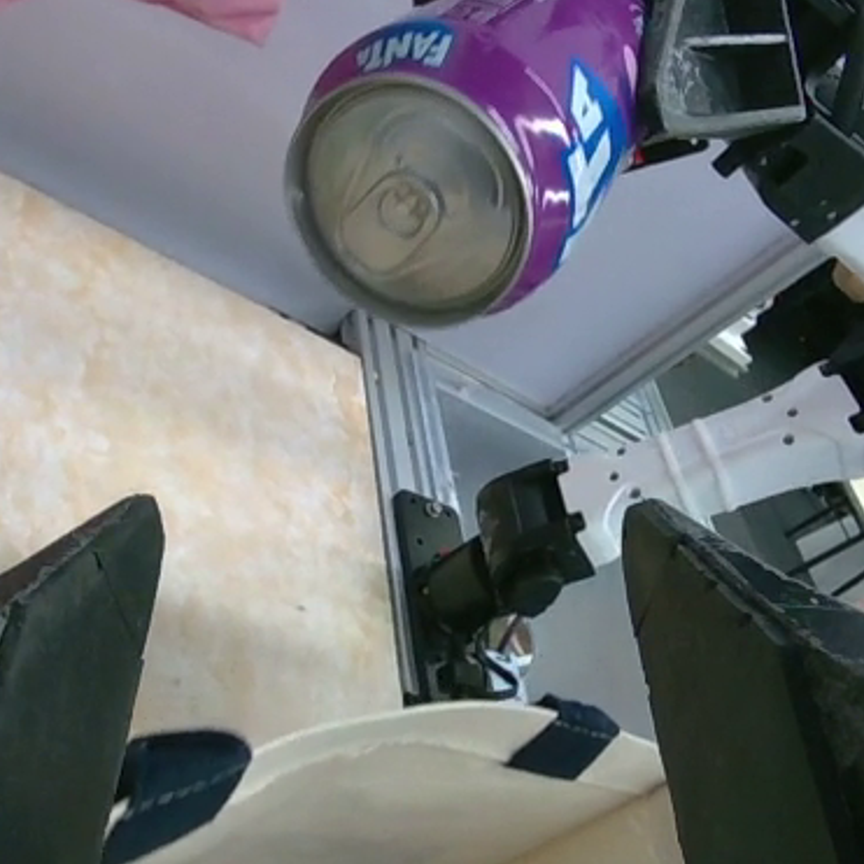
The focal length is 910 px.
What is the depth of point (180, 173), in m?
0.74
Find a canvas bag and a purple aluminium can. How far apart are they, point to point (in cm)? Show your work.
Canvas bag: pixel (511, 827), depth ~ 37.5 cm
Purple aluminium can: pixel (464, 136), depth ~ 17.4 cm
Gap across the image ~ 23.0 cm
Depth gap = 37.5 - 17.4 = 20.1 cm
Distance = sqrt(gap across the image**2 + depth gap**2) = sqrt(23.0**2 + 20.1**2) = 30.5 cm
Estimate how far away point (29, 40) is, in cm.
64.2
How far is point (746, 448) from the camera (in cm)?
58.3
